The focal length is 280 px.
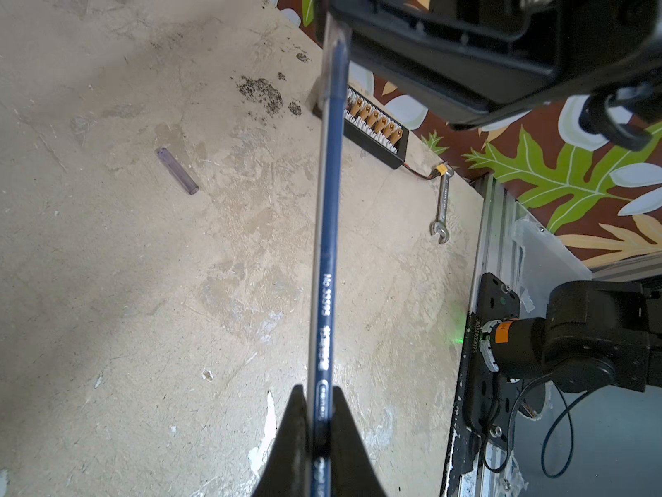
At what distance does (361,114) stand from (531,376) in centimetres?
36.0

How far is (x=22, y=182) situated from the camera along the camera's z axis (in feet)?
0.643

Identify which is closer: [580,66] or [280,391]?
[580,66]

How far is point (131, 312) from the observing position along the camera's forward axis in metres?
0.204

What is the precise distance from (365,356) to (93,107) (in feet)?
1.103

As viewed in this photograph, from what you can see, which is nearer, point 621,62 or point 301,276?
point 621,62

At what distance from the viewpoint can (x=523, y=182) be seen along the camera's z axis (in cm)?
52.1

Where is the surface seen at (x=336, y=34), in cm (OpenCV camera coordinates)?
(0.2, -6.6, 9.2)

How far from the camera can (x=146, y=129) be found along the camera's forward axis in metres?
0.254

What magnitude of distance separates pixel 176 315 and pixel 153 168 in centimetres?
12.8

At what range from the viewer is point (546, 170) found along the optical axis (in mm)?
490

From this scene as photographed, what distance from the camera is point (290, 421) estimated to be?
76 millimetres

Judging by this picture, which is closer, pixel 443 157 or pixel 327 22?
pixel 327 22

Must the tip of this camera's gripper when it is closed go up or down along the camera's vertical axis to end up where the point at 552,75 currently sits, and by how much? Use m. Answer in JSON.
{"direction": "up", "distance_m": 0.102}

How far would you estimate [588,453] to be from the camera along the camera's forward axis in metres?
0.402

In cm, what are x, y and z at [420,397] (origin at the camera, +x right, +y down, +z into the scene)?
(9.4, 14.9, 30.6)

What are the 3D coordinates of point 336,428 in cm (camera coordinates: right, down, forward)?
(0.1, 4.5, 7.4)

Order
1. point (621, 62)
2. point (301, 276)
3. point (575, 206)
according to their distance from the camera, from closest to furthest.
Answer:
point (621, 62) → point (301, 276) → point (575, 206)

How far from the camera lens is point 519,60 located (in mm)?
93

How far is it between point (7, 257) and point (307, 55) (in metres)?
0.398

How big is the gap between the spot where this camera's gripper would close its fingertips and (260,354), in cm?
15.9

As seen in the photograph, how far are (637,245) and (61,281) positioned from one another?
0.799 metres

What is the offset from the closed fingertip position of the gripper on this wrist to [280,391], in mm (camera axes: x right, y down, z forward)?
(-39, 65, 143)

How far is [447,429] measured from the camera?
31.0 centimetres

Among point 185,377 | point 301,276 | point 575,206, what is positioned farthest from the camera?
point 575,206

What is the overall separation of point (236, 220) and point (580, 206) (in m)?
0.580

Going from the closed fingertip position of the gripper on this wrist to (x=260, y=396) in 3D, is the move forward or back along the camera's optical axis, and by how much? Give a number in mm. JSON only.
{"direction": "forward", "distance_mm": 134}
